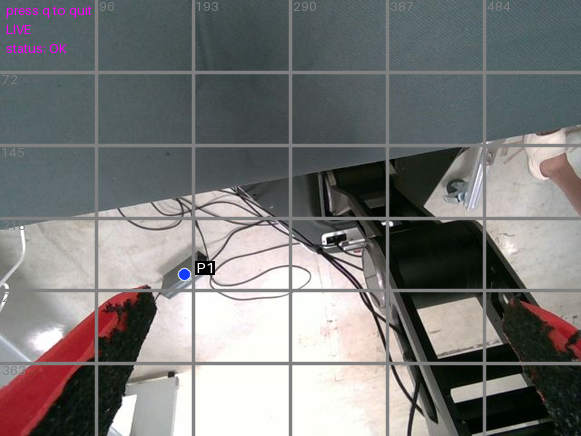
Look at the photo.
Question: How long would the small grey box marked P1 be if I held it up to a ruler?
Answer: 0.7 ft

